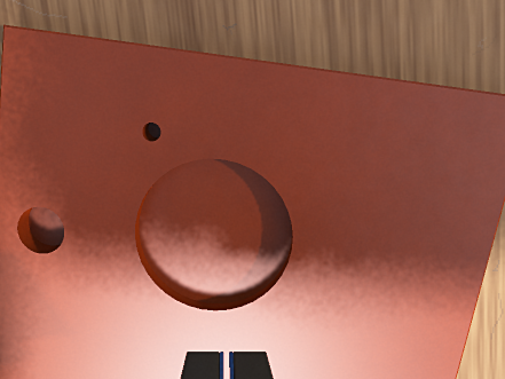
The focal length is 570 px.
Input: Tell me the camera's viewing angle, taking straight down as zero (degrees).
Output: 13°.
